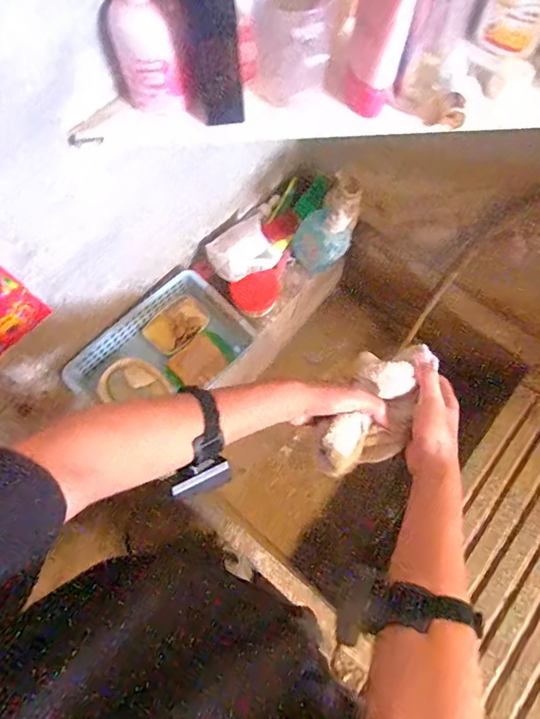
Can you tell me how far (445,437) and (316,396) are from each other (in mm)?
147

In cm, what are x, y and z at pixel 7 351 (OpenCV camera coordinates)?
(-33.2, -1.1, 58.1)

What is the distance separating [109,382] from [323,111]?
49.9 centimetres

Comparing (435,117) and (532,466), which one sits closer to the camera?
(435,117)

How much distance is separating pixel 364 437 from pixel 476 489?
0.31 meters

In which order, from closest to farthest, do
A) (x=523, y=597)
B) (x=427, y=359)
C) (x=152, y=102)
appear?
(x=152, y=102), (x=427, y=359), (x=523, y=597)

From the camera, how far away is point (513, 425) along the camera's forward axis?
76.0cm

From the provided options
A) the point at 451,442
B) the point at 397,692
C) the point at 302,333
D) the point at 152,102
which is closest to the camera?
the point at 397,692

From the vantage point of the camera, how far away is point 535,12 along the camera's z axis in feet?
1.35

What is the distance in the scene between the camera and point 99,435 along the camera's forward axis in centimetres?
40.4

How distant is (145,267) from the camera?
0.69 m

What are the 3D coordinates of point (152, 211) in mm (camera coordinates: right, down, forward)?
(-154, -195, 593)

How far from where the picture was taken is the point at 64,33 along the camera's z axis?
1.216ft

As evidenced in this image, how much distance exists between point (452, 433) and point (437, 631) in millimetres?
199

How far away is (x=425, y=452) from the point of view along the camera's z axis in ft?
1.59

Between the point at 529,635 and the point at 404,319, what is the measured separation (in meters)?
0.53

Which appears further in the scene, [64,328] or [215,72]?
[64,328]

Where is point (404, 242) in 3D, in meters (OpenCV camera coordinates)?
(0.244, -0.213, 0.814)

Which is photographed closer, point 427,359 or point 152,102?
point 152,102

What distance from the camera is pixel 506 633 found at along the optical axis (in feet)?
2.06

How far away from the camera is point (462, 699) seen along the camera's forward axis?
0.35 m

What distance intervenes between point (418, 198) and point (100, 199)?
511mm

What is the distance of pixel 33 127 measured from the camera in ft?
1.32
